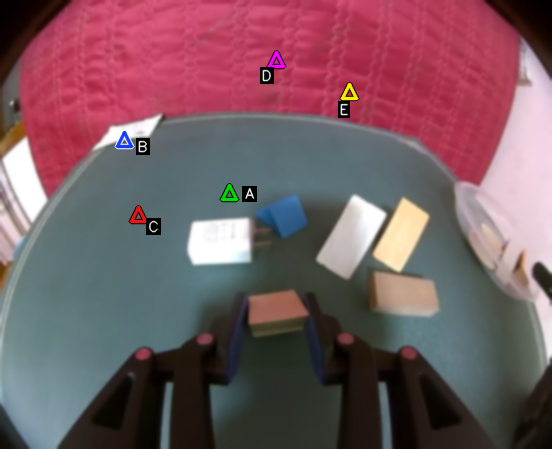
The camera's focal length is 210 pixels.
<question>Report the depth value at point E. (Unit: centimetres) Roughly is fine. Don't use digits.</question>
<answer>Thirty-seven centimetres</answer>
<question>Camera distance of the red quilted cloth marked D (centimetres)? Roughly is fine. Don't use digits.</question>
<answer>Thirty-one centimetres</answer>
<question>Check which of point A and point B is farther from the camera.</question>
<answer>Point B</answer>
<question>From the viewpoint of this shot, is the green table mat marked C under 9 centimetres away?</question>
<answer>No</answer>
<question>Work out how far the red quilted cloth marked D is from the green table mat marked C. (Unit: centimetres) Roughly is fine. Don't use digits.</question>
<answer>Thirty-nine centimetres</answer>
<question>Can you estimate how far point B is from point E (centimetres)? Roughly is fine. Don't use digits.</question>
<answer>Forty-eight centimetres</answer>
